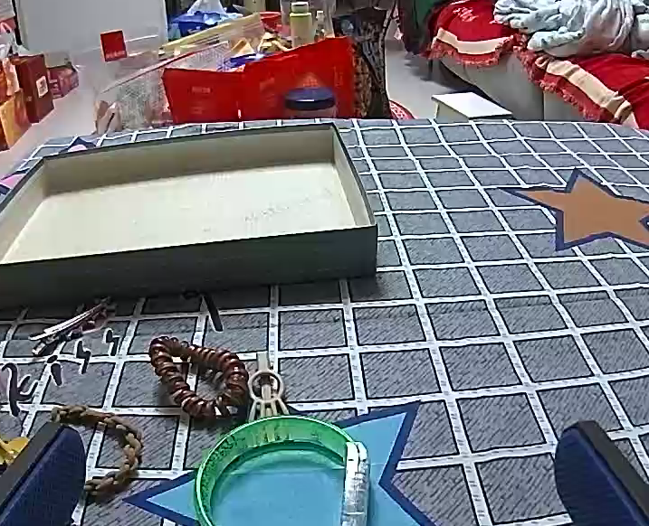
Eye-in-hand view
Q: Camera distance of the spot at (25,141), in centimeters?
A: Close to 245.7 cm.
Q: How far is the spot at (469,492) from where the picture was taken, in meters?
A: Estimated at 0.217 m.
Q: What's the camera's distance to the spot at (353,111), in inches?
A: Close to 40.6 in.
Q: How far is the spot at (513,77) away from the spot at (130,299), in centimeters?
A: Approximately 176.4 cm.
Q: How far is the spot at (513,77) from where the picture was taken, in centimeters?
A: About 178.0 cm.
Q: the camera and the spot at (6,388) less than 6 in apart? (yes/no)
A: No.
